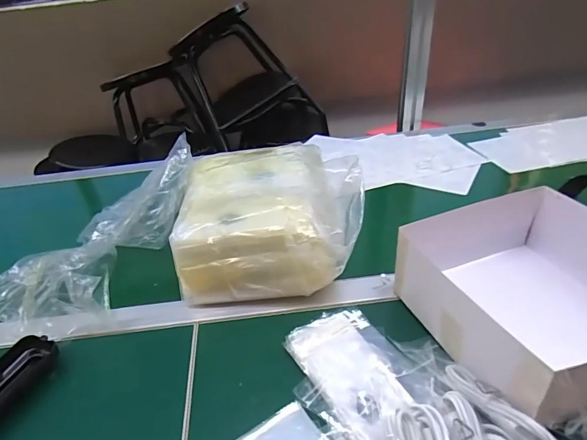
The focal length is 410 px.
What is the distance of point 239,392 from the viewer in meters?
0.427

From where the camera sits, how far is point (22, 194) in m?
2.154

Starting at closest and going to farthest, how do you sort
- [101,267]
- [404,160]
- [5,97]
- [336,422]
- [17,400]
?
[336,422], [17,400], [101,267], [404,160], [5,97]

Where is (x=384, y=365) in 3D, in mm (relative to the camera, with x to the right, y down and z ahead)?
(89, 143, 411)

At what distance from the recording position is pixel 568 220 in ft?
1.630

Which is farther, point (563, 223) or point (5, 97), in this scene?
point (5, 97)

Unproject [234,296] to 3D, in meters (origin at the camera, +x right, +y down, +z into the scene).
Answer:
(-0.073, 0.093, 0.495)

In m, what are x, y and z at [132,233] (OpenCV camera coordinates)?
(-0.247, 0.020, 0.615)

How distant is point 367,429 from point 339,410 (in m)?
0.029

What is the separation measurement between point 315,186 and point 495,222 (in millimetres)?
241

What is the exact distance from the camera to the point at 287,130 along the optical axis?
167.2 centimetres

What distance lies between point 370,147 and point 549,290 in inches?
16.52

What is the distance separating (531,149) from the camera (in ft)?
2.667

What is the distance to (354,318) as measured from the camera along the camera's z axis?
474 millimetres

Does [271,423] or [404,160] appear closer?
[271,423]

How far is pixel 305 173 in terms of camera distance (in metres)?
0.525

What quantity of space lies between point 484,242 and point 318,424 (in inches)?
13.17

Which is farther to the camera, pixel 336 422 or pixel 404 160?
pixel 404 160

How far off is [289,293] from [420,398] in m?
0.178

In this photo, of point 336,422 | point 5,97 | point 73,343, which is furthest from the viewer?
point 5,97

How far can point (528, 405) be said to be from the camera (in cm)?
34.0

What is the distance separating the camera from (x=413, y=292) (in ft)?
1.514

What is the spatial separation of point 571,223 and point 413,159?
0.328 metres
